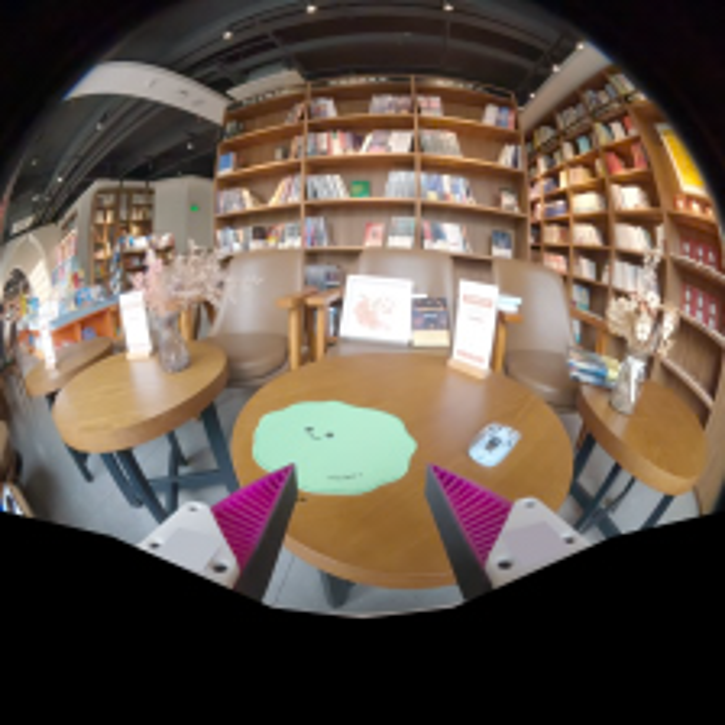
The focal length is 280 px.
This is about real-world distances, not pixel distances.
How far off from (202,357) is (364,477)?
1.988 ft

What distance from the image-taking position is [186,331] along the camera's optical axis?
46.09 inches

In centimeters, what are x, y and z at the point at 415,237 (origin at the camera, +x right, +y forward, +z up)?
(40.2, 197.9, 93.4)

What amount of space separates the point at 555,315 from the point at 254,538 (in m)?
1.47

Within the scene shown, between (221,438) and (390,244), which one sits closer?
(221,438)

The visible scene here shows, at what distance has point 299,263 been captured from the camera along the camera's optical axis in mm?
1313

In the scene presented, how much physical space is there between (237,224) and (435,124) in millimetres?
1946

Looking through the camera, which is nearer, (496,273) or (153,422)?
(153,422)

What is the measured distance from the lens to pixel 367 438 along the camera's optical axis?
423 mm

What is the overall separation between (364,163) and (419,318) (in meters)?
1.55

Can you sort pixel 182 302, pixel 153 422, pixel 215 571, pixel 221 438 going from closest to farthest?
pixel 215 571, pixel 153 422, pixel 182 302, pixel 221 438

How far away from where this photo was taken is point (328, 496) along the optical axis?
0.31m

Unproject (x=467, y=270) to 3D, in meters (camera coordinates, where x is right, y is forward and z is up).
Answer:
(0.866, 2.147, 0.752)

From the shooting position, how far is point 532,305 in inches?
45.53

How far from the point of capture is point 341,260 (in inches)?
90.86

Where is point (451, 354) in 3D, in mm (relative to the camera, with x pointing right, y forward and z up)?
(352, 1089, 28)

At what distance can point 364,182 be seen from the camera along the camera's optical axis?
6.443ft

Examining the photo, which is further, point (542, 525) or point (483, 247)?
point (483, 247)

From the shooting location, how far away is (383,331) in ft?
3.90

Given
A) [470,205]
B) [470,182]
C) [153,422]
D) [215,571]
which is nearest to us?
[215,571]

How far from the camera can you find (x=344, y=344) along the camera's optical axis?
3.722 ft

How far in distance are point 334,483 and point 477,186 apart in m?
2.44

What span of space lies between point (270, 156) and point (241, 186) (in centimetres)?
39.1
